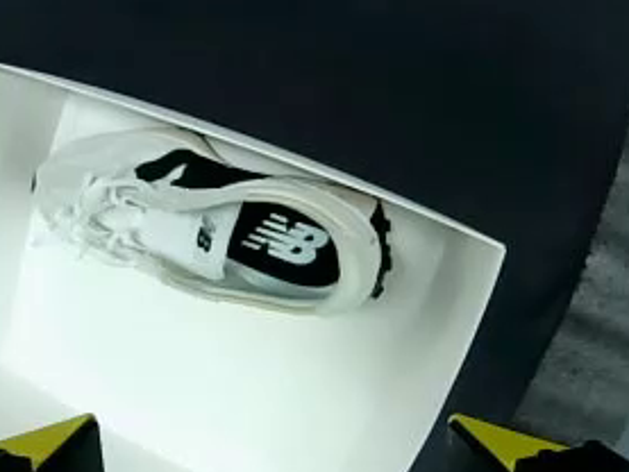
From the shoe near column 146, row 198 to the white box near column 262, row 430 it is 8.9 inches.
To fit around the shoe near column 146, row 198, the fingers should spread 3.4 inches.
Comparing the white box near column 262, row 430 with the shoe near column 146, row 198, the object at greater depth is the white box.
